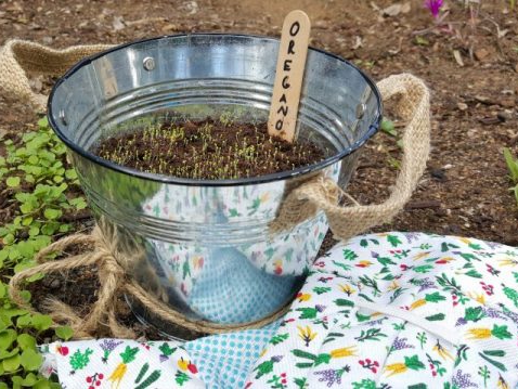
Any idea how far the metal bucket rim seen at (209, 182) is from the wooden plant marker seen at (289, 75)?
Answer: 12.7 centimeters
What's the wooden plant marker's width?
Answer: 1.8 centimeters
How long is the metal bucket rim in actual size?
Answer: 19.7 centimeters
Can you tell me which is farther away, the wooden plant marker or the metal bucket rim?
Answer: the wooden plant marker
